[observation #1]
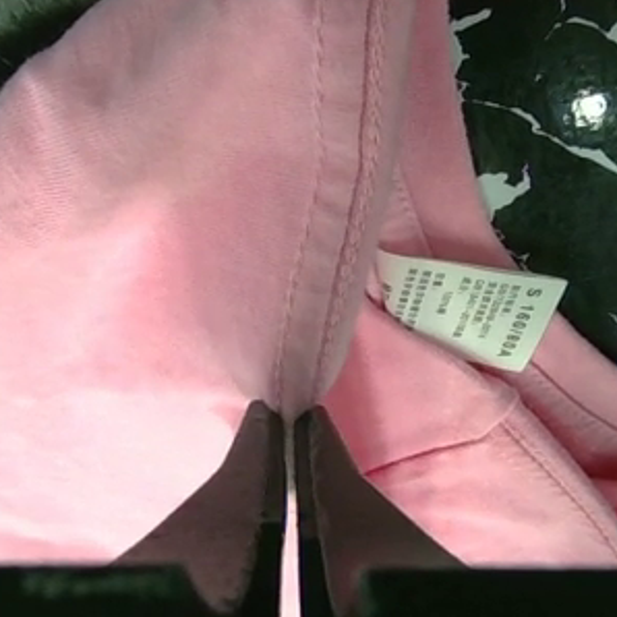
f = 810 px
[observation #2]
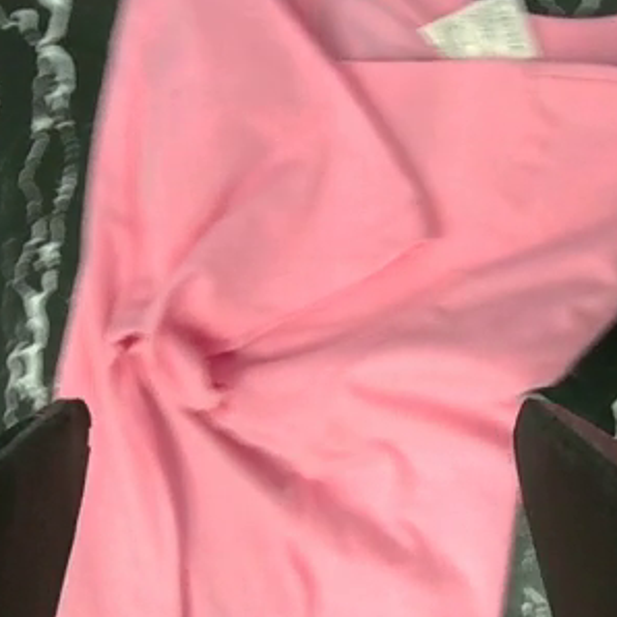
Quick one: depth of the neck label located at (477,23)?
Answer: 14 inches
